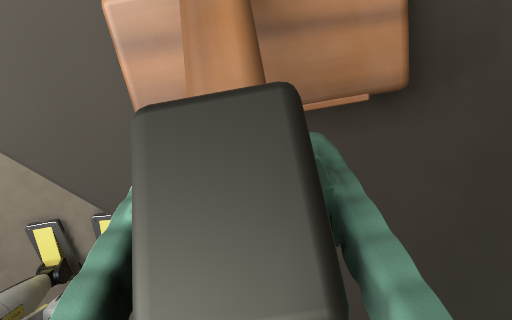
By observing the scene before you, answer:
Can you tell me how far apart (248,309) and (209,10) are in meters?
0.143

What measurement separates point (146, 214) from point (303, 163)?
0.041 m

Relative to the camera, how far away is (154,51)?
0.283m

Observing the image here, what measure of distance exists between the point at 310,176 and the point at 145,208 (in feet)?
0.138

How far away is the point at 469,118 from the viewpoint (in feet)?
1.185

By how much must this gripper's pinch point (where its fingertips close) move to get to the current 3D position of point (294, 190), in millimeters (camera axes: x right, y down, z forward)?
(16, -1, -74)

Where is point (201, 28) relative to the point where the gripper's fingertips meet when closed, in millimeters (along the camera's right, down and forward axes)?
(-18, -67, 10)

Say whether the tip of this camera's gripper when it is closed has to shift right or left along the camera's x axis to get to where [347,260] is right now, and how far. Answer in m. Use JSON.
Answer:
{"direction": "right", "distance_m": 0.034}

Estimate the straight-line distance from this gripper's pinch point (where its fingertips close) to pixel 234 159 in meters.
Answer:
0.069

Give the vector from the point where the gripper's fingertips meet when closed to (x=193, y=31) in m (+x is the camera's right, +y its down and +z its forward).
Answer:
(-0.022, -0.066, 0.011)

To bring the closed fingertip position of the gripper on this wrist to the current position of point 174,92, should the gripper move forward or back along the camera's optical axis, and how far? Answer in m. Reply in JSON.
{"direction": "forward", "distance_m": 0.119}

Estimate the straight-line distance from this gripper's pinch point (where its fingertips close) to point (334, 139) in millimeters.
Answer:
207

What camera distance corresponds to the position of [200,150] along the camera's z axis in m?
0.110

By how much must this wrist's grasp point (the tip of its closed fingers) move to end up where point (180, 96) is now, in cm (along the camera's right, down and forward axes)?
(-4.7, -5.3, 12.0)

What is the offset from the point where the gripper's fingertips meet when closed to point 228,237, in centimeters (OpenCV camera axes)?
(0.0, 1.0, -7.7)

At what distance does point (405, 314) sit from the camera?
89 mm

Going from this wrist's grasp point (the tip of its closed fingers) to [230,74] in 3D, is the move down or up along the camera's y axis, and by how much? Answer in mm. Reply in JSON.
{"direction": "up", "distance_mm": 44}

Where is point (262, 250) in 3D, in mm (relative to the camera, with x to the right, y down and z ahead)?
(2, 21, 97)

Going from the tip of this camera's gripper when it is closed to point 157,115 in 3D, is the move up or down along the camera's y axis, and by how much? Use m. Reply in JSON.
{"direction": "up", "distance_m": 0.021}

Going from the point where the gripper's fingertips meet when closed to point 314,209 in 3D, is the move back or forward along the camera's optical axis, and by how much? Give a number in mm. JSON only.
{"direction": "back", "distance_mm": 76}
